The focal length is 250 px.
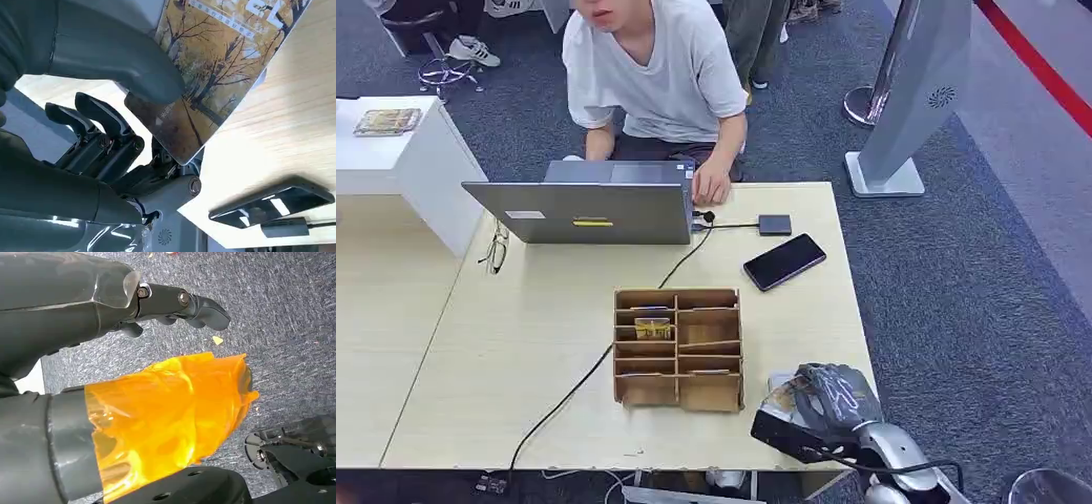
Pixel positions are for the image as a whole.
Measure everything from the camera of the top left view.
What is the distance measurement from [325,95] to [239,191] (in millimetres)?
179

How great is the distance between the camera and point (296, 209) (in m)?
0.32

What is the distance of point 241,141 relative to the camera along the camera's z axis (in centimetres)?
24.6

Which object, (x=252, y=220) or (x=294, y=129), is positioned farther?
(x=252, y=220)

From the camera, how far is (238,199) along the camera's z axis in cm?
34.7

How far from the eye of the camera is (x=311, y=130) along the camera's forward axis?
0.729ft

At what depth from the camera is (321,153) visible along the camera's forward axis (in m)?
0.24

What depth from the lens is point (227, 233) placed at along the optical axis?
45.9cm

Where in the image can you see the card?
(221, 59)

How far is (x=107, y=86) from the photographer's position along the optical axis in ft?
0.72

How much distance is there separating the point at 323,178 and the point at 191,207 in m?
0.19

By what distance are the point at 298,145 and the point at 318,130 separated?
26mm

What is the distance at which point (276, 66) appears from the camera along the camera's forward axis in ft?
0.57

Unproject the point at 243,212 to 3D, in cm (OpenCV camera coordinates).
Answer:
(10.9, 12.5, 35.0)

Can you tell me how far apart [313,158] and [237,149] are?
8.1cm

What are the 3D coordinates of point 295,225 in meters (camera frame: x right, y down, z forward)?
(0.197, 0.154, 0.370)
